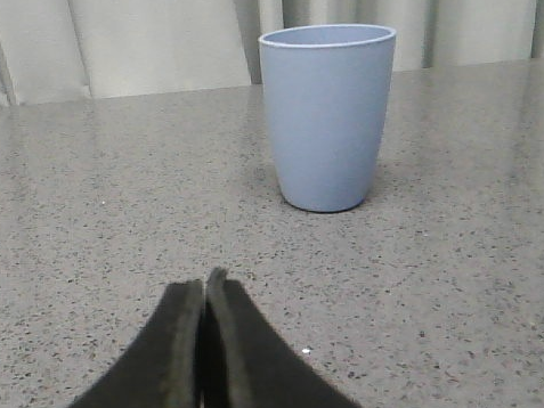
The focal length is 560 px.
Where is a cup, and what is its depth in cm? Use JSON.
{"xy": [327, 73], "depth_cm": 30.1}
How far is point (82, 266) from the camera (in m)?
0.311
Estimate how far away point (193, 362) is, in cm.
9.0
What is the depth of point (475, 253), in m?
0.295
